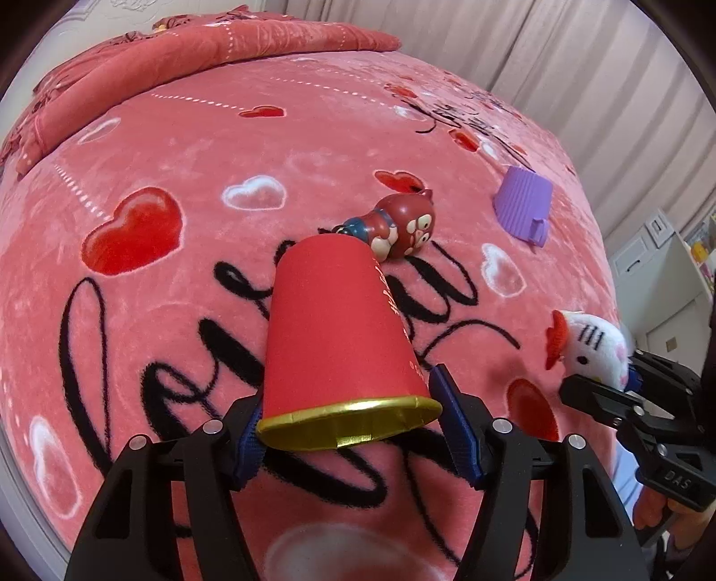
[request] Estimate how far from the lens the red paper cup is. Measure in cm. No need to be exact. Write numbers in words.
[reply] Nine centimetres.
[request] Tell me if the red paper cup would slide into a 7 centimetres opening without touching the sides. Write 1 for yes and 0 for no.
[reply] 1
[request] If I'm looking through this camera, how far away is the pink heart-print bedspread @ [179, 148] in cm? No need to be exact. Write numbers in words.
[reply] Twenty centimetres.
